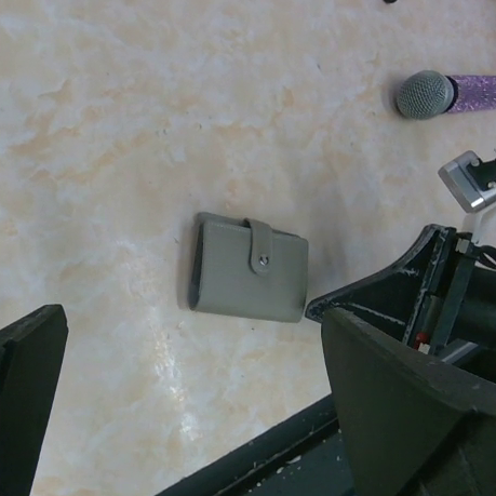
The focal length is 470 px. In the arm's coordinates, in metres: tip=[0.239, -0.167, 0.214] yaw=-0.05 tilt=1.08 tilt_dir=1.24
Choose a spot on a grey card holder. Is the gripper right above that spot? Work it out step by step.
Grey card holder: at (248, 283)
Where the gripper would land: (57, 323)
Error right in the picture ≈ 0.148 m
Error up in the picture ≈ 0.033 m
Picture right, in the arm's axes = (cos(yaw), sin(yaw)) = (cos(-0.05), sin(-0.05)) = (0.999, -0.050)
Picture up, in the arm's axes = (-sin(yaw), cos(yaw)) = (0.050, 0.999)
Move = error right × picture right + error up × picture up = 0.148 × (0.999, -0.050) + 0.033 × (0.050, 0.999) = (0.150, 0.026) m
New position = tip + move = (0.239, -0.167) + (0.150, 0.026) = (0.389, -0.141) m
Distance to move = √(0.150² + 0.026²) = 0.152 m
Lined up (within 0.02 m)? 0.152 ≥ 0.02, so no
